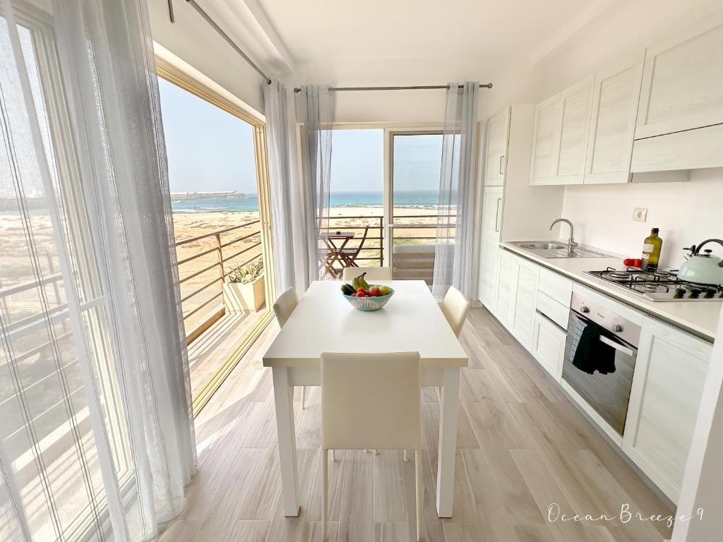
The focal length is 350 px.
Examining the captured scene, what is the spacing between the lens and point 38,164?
0.93 m

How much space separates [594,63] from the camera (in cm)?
298

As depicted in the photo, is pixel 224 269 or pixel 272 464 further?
pixel 224 269

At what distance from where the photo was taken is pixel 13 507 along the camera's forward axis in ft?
2.78

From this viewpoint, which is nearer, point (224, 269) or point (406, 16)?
point (406, 16)

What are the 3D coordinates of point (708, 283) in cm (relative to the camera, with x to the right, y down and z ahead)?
(177, 6, 177)

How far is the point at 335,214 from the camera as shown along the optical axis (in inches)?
187

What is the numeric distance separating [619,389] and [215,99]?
3.31 metres

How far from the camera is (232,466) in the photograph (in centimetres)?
181

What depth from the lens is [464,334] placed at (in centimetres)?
349

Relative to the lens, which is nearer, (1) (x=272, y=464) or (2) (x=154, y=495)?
(2) (x=154, y=495)

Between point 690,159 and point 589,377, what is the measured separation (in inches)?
49.4

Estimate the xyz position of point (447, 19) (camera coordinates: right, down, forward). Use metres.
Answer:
(0.70, -2.06, 2.86)

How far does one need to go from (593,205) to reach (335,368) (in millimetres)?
2910

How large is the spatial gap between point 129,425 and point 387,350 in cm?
101

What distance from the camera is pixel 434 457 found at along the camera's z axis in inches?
72.9

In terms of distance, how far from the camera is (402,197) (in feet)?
13.7

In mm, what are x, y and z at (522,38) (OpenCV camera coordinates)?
(1504, -2169, 3252)

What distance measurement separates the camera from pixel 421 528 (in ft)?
4.72

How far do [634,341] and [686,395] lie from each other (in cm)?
32

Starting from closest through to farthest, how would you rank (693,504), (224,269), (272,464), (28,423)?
(28,423), (693,504), (272,464), (224,269)

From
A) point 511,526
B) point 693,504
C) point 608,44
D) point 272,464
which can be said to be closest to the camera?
point 693,504

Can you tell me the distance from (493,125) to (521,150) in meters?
0.51
